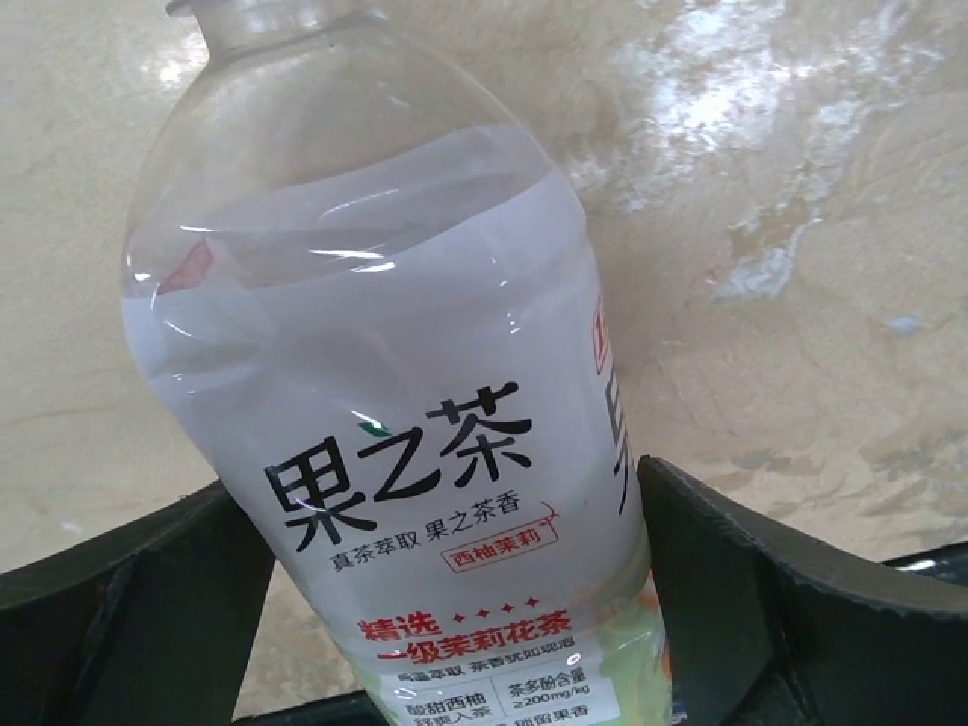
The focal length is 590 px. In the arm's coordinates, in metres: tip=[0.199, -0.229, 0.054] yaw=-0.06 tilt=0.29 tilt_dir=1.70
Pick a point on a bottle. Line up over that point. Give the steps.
Bottle: pixel (365, 318)
Where the gripper would land: (461, 465)
Gap right in the image ≈ -0.011 m
Gap up in the image ≈ 0.057 m
Image right, in the arm's axes = (cos(yaw), sin(yaw)) = (cos(-0.06), sin(-0.06)) = (0.998, -0.060)
Image up, in the arm's axes = (-sin(yaw), cos(yaw)) = (0.060, 0.998)
Move = gap right × image right + gap up × image up = -0.011 × (0.998, -0.060) + 0.057 × (0.060, 0.998) = (-0.008, 0.058) m
New position = tip + move = (0.199, -0.229) + (-0.008, 0.058) = (0.191, -0.171) m
Distance to move = √((-0.008)² + 0.058²) = 0.059 m
Already lined up (within 0.02 m)? 0.059 ≥ 0.02, so no
